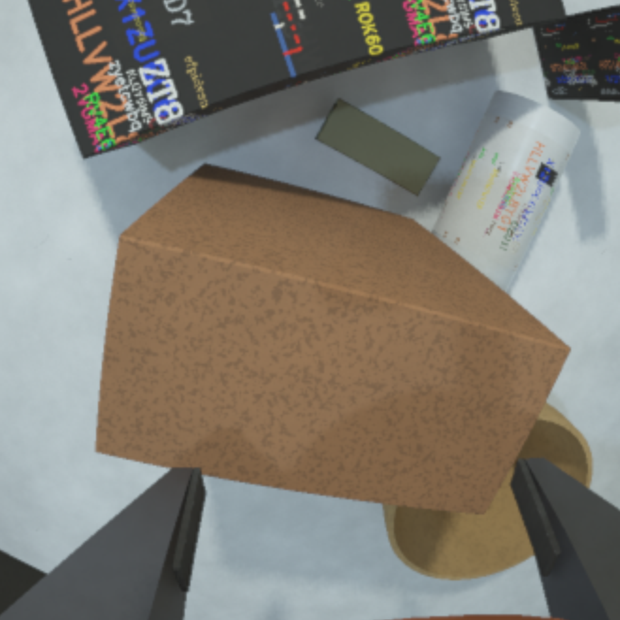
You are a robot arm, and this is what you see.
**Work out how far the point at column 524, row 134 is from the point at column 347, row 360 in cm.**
18.9 centimetres

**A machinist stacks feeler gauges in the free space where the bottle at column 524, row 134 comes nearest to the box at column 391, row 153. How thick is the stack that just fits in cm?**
1.3 centimetres

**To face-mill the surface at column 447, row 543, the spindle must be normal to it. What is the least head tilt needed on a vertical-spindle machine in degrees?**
80 degrees

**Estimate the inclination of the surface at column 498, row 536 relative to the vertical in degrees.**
9 degrees

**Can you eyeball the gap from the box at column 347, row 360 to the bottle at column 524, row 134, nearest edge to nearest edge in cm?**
0.5 centimetres

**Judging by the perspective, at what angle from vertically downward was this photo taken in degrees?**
22 degrees

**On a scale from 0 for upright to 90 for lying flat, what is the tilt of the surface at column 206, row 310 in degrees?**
90 degrees

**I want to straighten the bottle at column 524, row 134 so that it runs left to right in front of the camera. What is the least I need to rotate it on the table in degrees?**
69 degrees

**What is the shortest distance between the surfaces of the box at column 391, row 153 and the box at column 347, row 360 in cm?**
1.5 centimetres

